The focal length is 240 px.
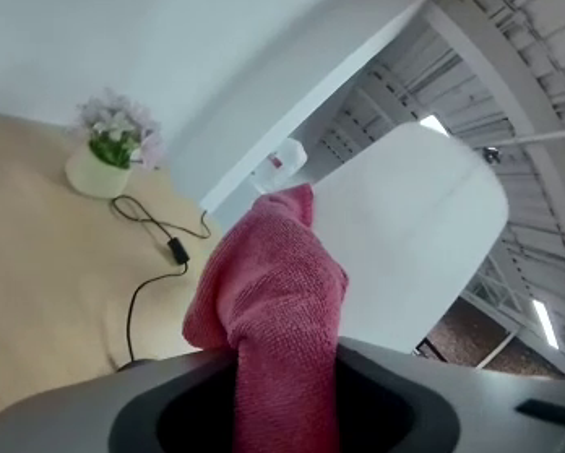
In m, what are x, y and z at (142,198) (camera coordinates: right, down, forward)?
(-0.360, -0.069, 0.572)

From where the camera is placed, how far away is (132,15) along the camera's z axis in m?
0.382

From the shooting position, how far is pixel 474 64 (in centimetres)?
127.9

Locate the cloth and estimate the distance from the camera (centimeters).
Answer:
(283, 346), 8.0 centimeters

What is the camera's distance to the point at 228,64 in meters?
0.843

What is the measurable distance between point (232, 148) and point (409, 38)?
241.1cm

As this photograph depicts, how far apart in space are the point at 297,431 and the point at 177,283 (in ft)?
1.459

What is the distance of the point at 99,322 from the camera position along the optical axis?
0.259 meters

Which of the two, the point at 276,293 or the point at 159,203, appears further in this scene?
the point at 159,203

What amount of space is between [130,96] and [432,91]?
3.083m

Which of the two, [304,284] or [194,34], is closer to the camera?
[304,284]

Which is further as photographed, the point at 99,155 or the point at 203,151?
the point at 203,151

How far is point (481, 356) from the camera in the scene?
3.833m

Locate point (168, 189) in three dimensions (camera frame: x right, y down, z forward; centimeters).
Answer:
(-37.5, -12.1, 75.0)

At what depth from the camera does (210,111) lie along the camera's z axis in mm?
1052

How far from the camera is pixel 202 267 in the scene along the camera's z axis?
57.6 centimetres

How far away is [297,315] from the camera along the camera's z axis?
0.087 metres

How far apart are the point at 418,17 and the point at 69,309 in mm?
2459

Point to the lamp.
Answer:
(413,236)
